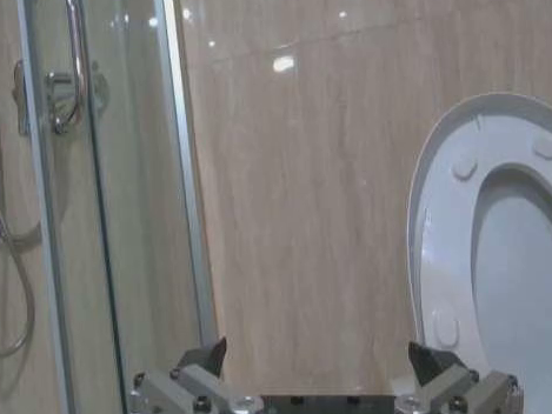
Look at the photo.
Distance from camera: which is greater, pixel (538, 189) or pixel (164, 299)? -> I think pixel (164, 299).
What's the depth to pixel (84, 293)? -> 0.500 m.
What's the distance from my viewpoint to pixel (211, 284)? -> Around 0.931 m.
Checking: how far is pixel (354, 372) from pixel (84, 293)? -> I get 0.598 m.
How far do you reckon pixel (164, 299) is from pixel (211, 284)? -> 0.186 m
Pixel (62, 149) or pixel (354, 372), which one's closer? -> That's pixel (62, 149).
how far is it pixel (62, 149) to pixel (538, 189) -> I get 0.732 m.
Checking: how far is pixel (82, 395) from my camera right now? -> 0.469 m, roughly.
